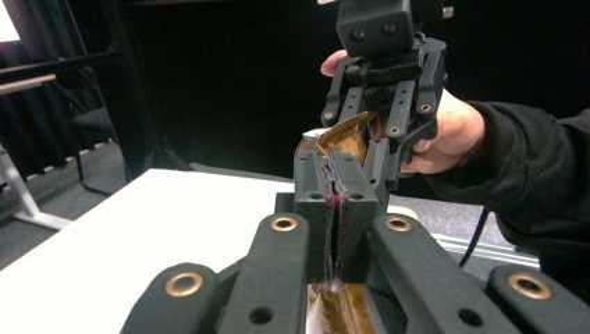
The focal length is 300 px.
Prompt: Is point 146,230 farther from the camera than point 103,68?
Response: No.

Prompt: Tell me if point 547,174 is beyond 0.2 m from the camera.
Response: Yes.

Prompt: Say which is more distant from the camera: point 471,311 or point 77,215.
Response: Point 77,215.

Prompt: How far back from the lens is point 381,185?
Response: Roughly 0.149 m.

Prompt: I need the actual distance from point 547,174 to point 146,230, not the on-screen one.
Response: Roughly 0.517 m.

